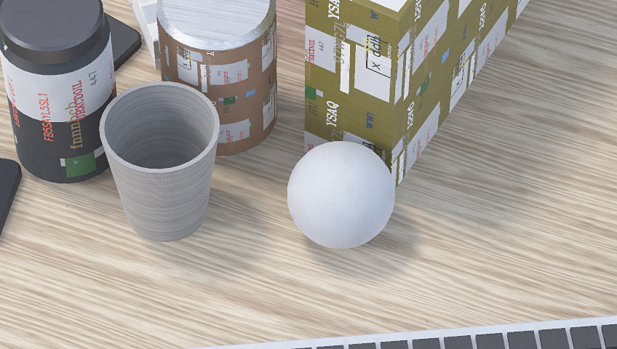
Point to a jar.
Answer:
(57,84)

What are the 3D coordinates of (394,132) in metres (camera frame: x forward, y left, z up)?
(1.236, -0.053, 0.026)

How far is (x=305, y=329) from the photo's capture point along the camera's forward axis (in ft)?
4.002

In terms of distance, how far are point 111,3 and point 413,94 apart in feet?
0.854

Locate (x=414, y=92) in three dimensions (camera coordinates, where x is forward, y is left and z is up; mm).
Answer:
(1239, -65, 50)

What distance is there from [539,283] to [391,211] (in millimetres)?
102

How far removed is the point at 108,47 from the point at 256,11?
0.094 metres

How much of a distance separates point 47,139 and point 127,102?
2.29 inches

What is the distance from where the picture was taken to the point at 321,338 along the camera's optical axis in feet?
3.936

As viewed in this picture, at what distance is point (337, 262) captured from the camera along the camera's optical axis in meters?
1.252

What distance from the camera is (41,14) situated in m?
1.205

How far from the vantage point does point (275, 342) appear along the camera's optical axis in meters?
1.197

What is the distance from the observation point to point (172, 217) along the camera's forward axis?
1.236 metres

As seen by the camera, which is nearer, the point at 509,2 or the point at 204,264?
the point at 204,264

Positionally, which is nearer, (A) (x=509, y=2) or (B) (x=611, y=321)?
(B) (x=611, y=321)

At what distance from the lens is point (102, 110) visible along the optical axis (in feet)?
4.094

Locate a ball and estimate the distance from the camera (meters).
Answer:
(340, 194), 1.210 meters

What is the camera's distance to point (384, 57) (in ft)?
3.890
